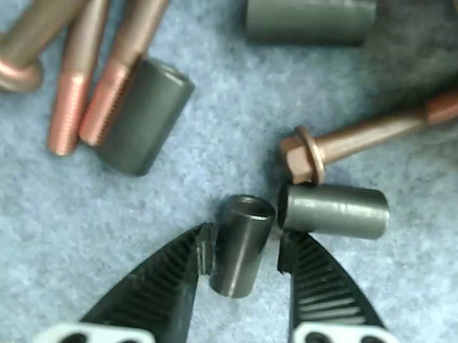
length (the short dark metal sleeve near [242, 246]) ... 37 mm
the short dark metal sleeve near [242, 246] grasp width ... 17 mm
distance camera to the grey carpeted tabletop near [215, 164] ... 116 mm
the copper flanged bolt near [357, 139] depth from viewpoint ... 103 mm
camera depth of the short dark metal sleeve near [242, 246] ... 109 mm
